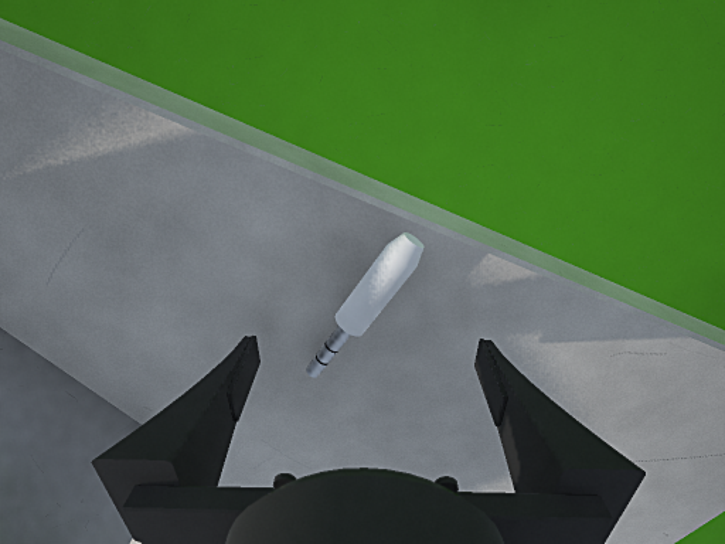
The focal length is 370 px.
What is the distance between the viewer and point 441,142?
3.342 feet

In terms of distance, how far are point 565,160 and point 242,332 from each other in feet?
3.721

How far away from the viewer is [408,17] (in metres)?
0.885

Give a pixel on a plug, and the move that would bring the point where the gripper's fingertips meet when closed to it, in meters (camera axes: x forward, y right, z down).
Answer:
[370, 296], offset (-0.015, 0.001, -0.022)

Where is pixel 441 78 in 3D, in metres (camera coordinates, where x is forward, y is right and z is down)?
(0.945, 0.201, -0.493)

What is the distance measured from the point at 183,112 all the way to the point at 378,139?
954mm

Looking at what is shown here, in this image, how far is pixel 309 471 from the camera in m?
0.196

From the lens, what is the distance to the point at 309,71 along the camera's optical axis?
36.97 inches

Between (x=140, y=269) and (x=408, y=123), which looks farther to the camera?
(x=408, y=123)

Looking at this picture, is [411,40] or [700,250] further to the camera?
[700,250]

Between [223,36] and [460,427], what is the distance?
1.049 meters

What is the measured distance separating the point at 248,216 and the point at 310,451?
0.126 m

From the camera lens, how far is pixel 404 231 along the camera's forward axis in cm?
13.1

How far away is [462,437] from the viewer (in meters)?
0.182

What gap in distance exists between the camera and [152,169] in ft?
0.398

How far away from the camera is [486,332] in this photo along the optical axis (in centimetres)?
15.2

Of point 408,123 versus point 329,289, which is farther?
point 408,123

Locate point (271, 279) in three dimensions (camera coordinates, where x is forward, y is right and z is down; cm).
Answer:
(14.1, -3.5, 0.3)
